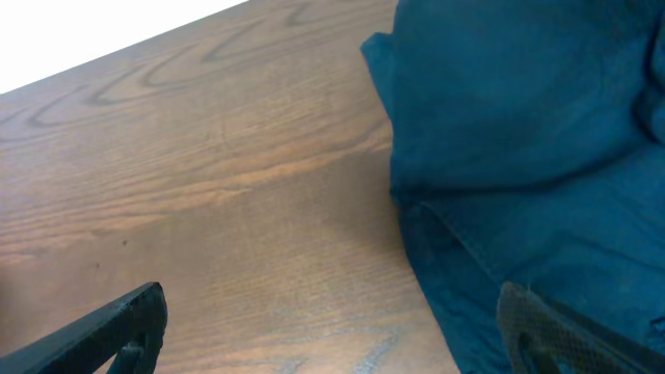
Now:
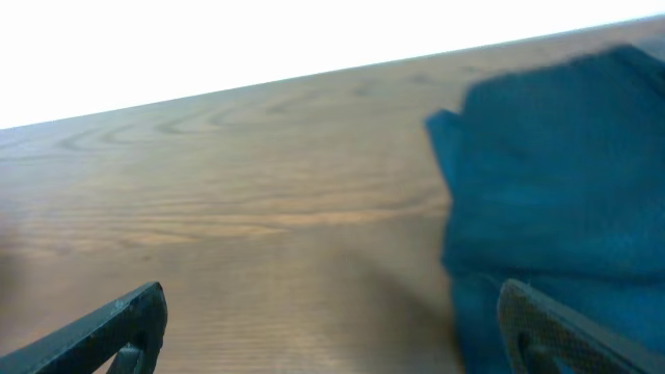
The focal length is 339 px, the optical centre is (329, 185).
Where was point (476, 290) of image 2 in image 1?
[419, 218]
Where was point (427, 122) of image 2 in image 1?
[363, 48]
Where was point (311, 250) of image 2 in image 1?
[275, 204]
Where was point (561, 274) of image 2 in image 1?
[488, 190]
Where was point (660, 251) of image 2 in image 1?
[564, 155]
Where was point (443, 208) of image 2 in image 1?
[387, 140]
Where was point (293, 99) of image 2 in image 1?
[223, 41]
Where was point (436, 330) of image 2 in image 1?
[393, 254]
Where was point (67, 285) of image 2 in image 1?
[58, 282]
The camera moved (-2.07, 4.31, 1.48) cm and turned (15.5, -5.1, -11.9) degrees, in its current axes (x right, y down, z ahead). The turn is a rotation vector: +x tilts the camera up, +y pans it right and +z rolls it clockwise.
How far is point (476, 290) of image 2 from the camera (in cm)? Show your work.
In image 1: (419, 218)
Lens distortion: small
Corrected for the turn = (419, 218) rotated by (-15.5, 5.1, 11.9) degrees = (440, 341)
Parallax in y = 341 - 290 = 51 px
Pixels from centre = 341 - 185 = 156 px
Depth = (focal length * move down - pixels from centre * move ahead) / parallax = (339 * 4.31 - 156 * 1.48) / 51 = (1461.09 - 230.88) / 51 = 1230.21 / 51 = 24.1 cm
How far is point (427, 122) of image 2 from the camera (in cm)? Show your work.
In image 1: (363, 48)
Lens distortion: small
Corrected for the turn = (363, 48) rotated by (-15.5, 5.1, 11.9) degrees = (408, 157)
Parallax in y = 157 - 122 = 35 px
Pixels from centre = 157 - 185 = -28 px
Depth = (focal length * move down - pixels from centre * move ahead) / parallax = (339 * 4.31 - (-28) * 1.48) / 35 = (1461.09 - (-41.44)) / 35 = 1502.53 / 35 = 42.9 cm
